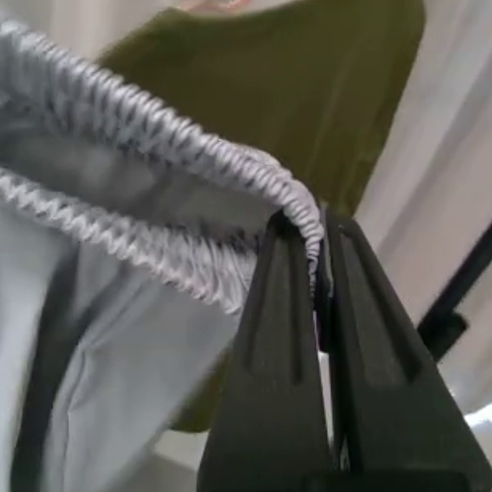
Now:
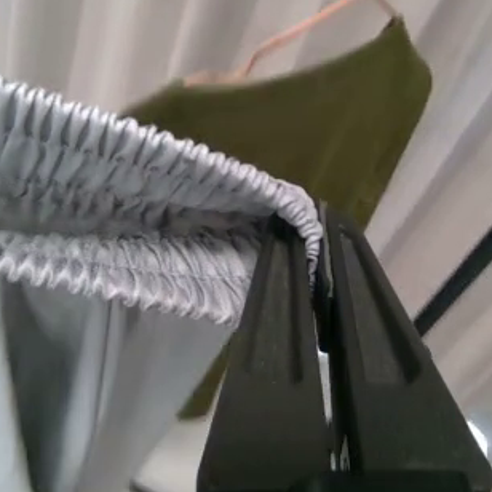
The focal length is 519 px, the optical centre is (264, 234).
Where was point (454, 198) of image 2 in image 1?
[461, 168]
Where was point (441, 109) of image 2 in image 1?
[441, 73]
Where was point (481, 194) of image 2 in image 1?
[490, 160]
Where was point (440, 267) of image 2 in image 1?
[451, 242]
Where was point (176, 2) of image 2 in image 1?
out of view
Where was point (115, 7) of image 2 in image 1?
out of view
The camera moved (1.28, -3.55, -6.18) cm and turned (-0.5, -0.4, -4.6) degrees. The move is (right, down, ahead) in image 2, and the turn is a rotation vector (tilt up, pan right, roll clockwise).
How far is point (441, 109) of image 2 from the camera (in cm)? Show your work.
Match in image 1: (441, 73)
Lens distortion: small
With the camera's turn undone = (441, 73) rotated by (0.5, 0.4, 4.6) degrees = (458, 83)
Shift in y = 83 - 109 = -26 px
Pixels from centre = 83 - 234 = -151 px
Depth = (focal length * move down - pixels from centre * move ahead) / shift = (519 * (-3.55) - (-151) * (-6.18)) / (-26) = (-1842.45 - 933.18) / (-26) = -2775.63 / (-26) = 106.8 cm
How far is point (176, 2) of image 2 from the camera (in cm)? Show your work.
Match in image 1: out of view, so can't triangulate
Depth by eye ≈ 114.1 cm
